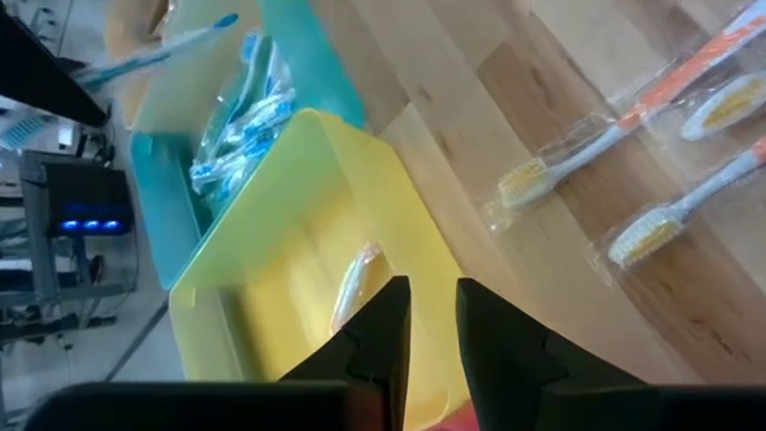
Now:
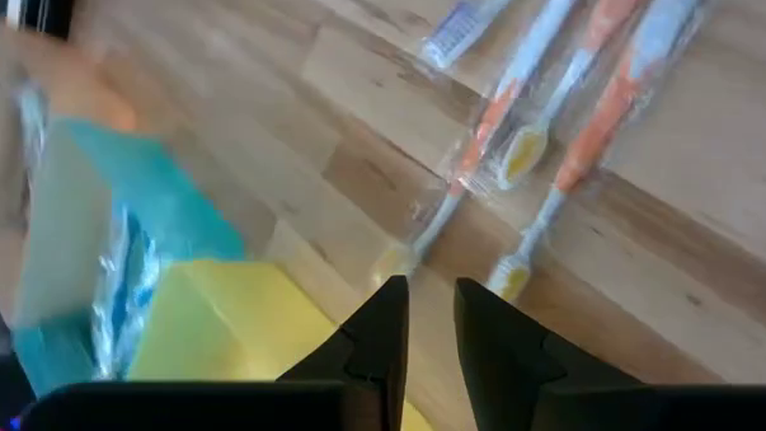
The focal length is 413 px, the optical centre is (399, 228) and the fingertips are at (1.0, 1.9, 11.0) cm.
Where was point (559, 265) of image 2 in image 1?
[710, 233]
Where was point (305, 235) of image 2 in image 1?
[432, 126]
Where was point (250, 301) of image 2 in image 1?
[365, 174]
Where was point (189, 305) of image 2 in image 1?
[314, 152]
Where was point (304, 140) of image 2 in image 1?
[467, 27]
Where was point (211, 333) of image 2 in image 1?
[324, 186]
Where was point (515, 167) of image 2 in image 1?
[711, 118]
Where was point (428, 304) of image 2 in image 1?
[548, 234]
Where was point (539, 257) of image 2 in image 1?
[692, 218]
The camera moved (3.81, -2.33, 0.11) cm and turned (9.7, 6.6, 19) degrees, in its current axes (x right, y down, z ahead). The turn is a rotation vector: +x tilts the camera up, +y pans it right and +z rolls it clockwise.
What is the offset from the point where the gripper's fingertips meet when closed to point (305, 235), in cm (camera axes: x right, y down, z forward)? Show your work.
Match in image 1: (432, 126)
Lens distortion: small
Without the rotation = (432, 126) rotated by (-9.7, -6.6, -19) degrees = (362, 199)
Shift in x = 362 - 305 = 57 px
Pixels from centre = 362 - 399 = -37 px
Depth = (focal length · move right - pixels from centre · move ahead) / shift = (413 · 3.81 - (-37) · 0.11) / 57 = (1573.53 - (-4.07)) / 57 = 1577.6 / 57 = 27.7 cm
Right of the camera = (x - centre x) · depth / focal length = (305 - 399) · 27.7 / 413 = -6.3 cm
Down from the camera = (y - centre y) · depth / focal length = (235 - 228) · 27.7 / 413 = 0.5 cm
Offset = (right, down, depth) - fingertips = (-6.3, 0.5, 27.7) - (1.0, 1.9, 11.0) = (-7.3, -1.4, 16.7) cm
Would the fingertips close on that exact spot? no
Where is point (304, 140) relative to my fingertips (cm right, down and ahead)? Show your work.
Match in image 1: (467, 27)
Lens distortion: small
Without the rotation = (467, 27) rotated by (-9.7, -6.6, -19) degrees = (364, 104)
Shift in x = 364 - 304 = 60 px
Pixels from centre = 364 - 399 = -35 px
Depth = (focal length · move right - pixels from centre · move ahead) / shift = (413 · 3.81 - (-35) · 0.11) / 60 = (1573.53 - (-3.85)) / 60 = 1577.38 / 60 = 26.3 cm
Right of the camera = (x - centre x) · depth / focal length = (304 - 399) · 26.3 / 413 = -6.0 cm
Down from the camera = (y - centre y) · depth / focal length = (140 - 228) · 26.3 / 413 = -5.6 cm
Offset = (right, down, depth) - fingertips = (-6.0, -5.6, 26.3) - (1.0, 1.9, 11.0) = (-7.0, -7.5, 15.3) cm
Would the fingertips close on that exact spot? no
